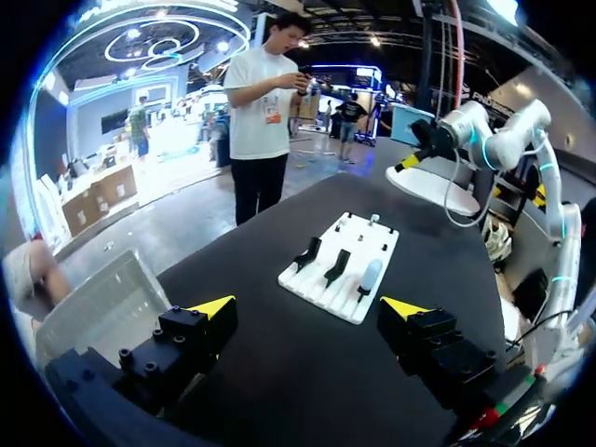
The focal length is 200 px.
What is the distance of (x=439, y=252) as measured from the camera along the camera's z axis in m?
0.421

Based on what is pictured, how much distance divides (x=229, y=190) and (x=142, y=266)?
2364mm

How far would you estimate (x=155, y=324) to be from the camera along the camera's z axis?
0.676 feet

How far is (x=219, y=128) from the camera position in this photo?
8.903ft

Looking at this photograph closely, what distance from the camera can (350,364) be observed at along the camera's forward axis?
20.3cm

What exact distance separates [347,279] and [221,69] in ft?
19.138

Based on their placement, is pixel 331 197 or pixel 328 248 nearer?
pixel 328 248

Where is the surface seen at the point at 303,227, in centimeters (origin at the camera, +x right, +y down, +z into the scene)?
(-0.9, -0.1, 46.7)

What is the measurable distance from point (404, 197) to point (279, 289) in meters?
0.624

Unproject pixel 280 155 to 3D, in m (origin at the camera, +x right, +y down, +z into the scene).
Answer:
(-0.149, -0.416, 1.061)

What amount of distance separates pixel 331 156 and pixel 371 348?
13.432 ft

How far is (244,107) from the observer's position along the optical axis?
83.8 cm

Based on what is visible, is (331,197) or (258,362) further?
(331,197)

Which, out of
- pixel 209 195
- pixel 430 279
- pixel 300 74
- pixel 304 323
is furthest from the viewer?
pixel 209 195

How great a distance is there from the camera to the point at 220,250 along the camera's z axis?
0.368 metres

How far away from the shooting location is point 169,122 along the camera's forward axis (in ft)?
10.781

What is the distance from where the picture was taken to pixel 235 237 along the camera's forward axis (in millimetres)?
412

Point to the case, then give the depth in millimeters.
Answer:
(370, 276), 278 millimeters
